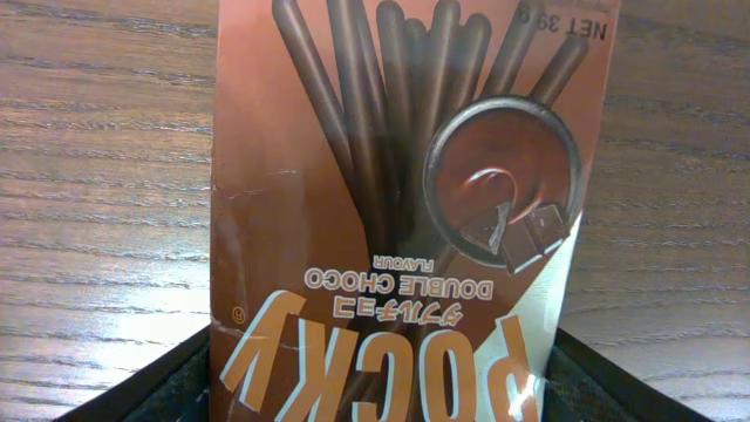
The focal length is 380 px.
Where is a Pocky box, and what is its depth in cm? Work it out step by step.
Location: (410, 107)
Endpoints: (212, 211), (581, 211)
Span in the image = 581 - 212 = 369 px
Actual span ≈ 7.0 cm
Distance = focal length × actual span / span in the image = 380 × 7.0 / 369 = 7.2 cm
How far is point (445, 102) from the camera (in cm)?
7.0
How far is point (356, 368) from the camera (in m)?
0.072
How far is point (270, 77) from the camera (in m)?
0.068
